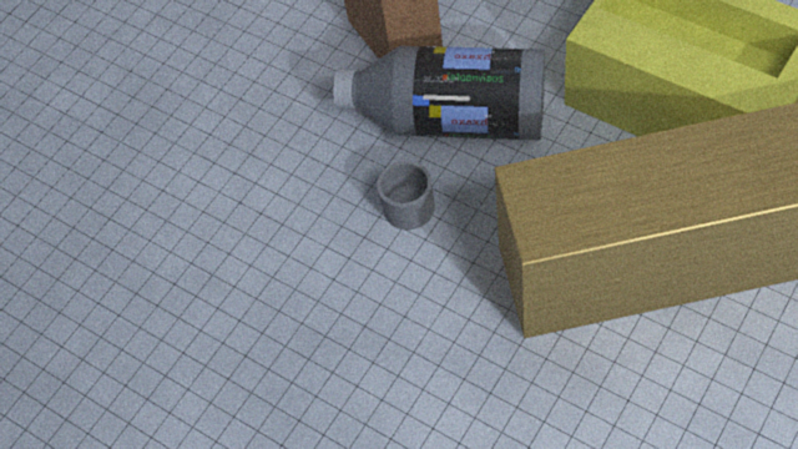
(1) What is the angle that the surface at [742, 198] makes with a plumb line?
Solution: 90 degrees
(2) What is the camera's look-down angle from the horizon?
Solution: 57 degrees
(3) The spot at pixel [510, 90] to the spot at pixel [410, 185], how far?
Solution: 10.0 cm
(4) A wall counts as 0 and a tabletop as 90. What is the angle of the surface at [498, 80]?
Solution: 68 degrees
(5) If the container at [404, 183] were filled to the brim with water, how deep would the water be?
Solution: 2.8 cm
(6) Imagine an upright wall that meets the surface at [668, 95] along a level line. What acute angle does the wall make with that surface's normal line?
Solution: 90 degrees
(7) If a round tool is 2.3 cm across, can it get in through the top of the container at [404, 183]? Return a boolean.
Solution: true
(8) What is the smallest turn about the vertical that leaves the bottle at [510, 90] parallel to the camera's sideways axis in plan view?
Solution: 7 degrees
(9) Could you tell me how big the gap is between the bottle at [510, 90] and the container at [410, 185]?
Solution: 2.9 cm
